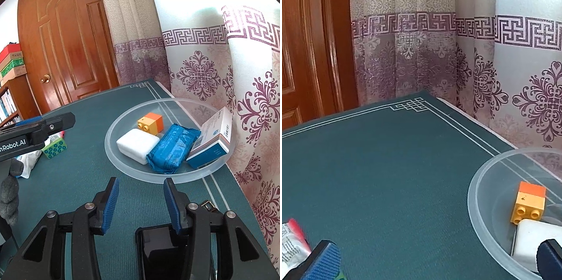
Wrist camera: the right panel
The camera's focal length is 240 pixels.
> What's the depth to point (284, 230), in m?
0.212 meters
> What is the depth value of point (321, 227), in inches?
9.8 inches
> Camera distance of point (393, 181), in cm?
31.7 centimeters
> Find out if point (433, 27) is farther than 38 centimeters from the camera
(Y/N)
Y
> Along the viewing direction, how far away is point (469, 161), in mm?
352 millimeters
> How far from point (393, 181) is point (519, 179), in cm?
17.1 centimeters
